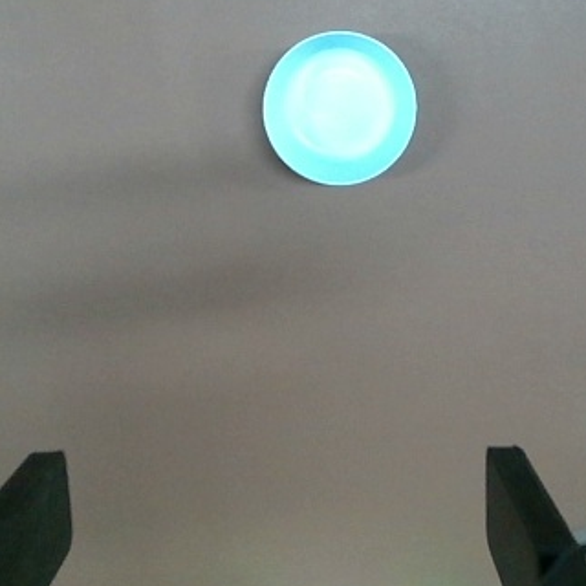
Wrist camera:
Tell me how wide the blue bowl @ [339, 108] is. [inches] approximately 4.9 in
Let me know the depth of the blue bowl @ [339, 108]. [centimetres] approximately 59.0 cm
